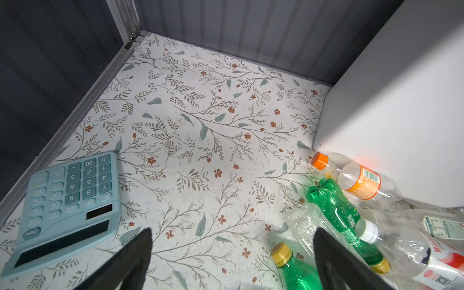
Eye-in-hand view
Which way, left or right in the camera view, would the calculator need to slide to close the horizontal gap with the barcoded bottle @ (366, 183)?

right

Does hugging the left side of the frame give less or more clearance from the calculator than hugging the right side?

less

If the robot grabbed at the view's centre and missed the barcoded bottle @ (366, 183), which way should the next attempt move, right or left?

right

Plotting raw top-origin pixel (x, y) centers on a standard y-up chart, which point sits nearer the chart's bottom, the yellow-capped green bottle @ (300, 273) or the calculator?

the calculator

